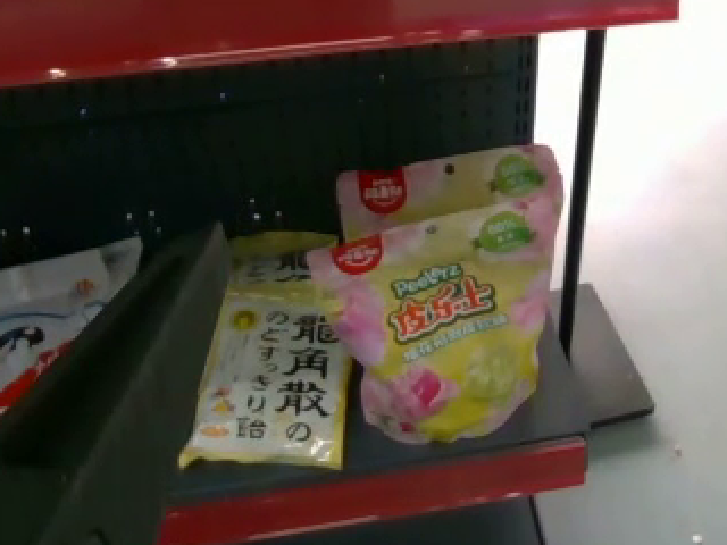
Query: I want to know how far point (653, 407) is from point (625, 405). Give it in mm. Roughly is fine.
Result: About 44 mm apart.
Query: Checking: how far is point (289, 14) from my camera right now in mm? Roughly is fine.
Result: 305 mm or so.
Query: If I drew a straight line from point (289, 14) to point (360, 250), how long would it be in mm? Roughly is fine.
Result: It comes to 225 mm.
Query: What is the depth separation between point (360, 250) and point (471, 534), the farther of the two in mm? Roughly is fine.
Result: Just about 451 mm.
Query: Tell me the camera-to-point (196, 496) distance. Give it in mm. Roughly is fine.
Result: Approximately 610 mm.
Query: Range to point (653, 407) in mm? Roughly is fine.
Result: I'd estimate 1168 mm.
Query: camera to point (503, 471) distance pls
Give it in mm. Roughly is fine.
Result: The camera is 613 mm from point (503, 471).
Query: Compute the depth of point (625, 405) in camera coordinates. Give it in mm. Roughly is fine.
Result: Somewhere near 1175 mm.
